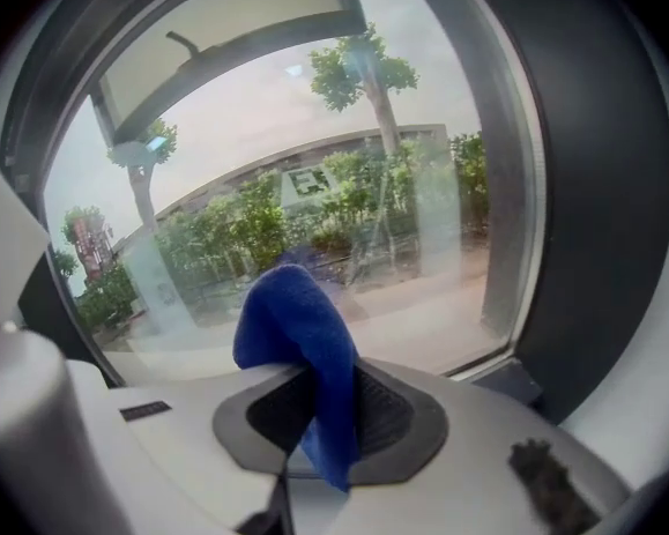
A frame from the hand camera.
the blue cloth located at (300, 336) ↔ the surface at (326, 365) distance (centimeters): 2.1
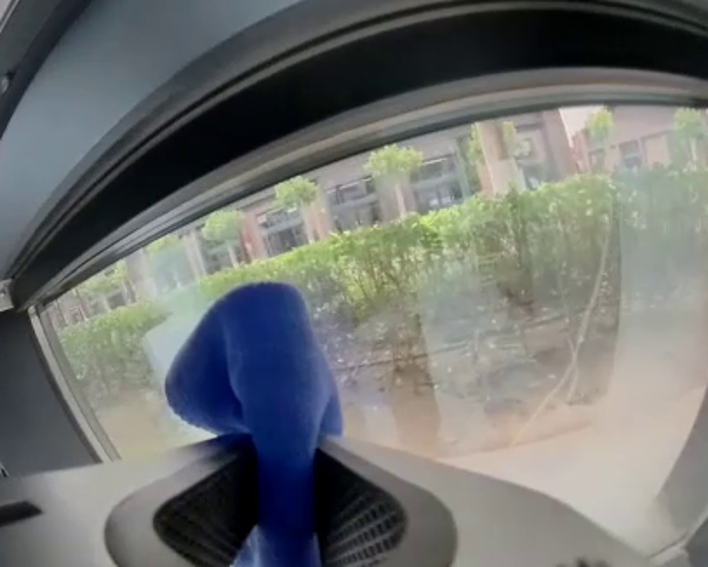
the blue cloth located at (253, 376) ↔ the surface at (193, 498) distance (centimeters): 4.5
